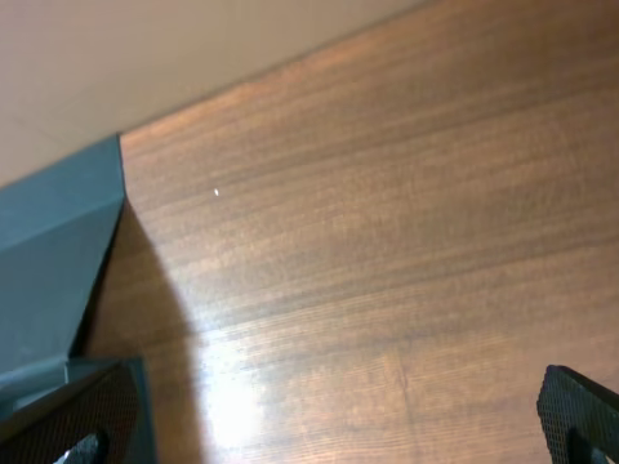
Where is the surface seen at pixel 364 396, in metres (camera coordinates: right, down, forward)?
(0.042, 0.125, 0.315)

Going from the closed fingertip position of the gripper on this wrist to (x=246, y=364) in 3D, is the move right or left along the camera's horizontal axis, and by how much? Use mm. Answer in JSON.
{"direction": "left", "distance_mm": 58}

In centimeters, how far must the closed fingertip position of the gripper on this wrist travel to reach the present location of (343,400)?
24.5

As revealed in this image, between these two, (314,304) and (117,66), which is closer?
(314,304)

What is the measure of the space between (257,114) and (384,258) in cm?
19.1

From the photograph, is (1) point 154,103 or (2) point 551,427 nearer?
(2) point 551,427

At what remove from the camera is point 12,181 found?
50.6 centimetres

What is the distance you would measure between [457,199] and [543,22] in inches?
6.66

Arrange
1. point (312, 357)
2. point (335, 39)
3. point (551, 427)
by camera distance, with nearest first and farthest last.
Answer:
point (551, 427), point (312, 357), point (335, 39)

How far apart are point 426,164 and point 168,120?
0.272m

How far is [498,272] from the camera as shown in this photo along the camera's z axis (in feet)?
0.991

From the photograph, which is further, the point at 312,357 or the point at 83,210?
the point at 83,210

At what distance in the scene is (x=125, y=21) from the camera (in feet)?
1.121

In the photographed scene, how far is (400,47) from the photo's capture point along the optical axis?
1.227 ft

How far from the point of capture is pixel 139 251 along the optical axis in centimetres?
42.0

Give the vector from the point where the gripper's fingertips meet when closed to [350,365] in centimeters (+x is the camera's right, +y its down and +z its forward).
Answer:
(2.6, 6.9, 23.0)

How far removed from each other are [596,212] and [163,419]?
0.387 m

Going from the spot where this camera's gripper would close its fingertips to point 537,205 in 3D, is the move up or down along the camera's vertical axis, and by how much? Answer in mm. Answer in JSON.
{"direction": "up", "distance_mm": 54}

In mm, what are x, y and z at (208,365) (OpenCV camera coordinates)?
(-86, 115, 366)

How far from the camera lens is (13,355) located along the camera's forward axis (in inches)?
13.77

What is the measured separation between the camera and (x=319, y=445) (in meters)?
0.319

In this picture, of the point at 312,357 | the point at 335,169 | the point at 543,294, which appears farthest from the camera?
the point at 335,169

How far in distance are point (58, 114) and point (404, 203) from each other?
13.63 inches

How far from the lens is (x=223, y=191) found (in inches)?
15.87

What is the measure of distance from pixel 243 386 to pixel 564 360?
0.245 metres

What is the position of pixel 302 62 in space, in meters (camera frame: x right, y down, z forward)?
(-0.006, -0.165, 0.406)

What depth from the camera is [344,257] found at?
34.7cm
